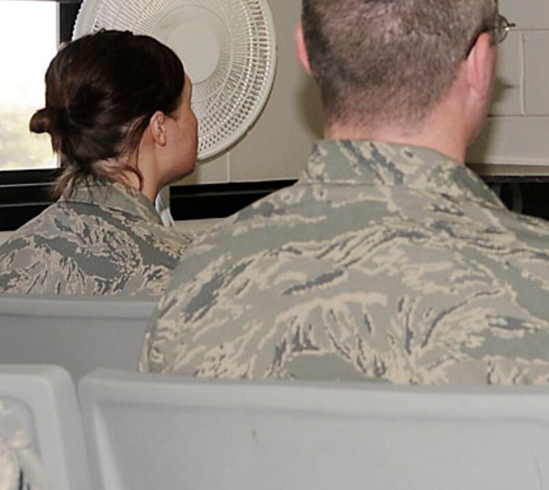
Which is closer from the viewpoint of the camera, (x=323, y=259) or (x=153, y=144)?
(x=323, y=259)

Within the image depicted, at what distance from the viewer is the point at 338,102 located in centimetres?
161

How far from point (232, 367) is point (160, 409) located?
0.49ft

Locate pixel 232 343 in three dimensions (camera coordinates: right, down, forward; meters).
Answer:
(-0.04, 0.08, 1.52)

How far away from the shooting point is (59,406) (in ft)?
4.45

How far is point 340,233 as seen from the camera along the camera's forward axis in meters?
1.51

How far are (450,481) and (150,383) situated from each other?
0.82ft

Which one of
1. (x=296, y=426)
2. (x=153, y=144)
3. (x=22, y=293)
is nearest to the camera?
(x=296, y=426)

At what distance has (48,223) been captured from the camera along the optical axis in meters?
2.88

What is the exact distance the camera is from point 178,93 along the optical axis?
3124 mm

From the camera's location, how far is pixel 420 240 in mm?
1463

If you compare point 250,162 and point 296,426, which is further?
point 250,162

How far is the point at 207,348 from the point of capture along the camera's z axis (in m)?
1.54

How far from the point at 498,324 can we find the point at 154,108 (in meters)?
1.73

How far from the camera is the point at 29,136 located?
4.54 metres

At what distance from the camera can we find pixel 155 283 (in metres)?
2.81

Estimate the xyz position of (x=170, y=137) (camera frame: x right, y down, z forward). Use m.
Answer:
(-0.18, -0.19, 3.10)

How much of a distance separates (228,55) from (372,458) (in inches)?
100

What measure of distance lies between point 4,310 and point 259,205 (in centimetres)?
63

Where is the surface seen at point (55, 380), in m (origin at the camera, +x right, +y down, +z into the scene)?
(-0.17, 0.10, 1.36)

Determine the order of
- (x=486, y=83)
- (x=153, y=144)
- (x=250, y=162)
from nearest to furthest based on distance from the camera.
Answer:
(x=486, y=83), (x=153, y=144), (x=250, y=162)

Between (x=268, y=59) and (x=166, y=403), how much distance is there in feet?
8.24

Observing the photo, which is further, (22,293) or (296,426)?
(22,293)
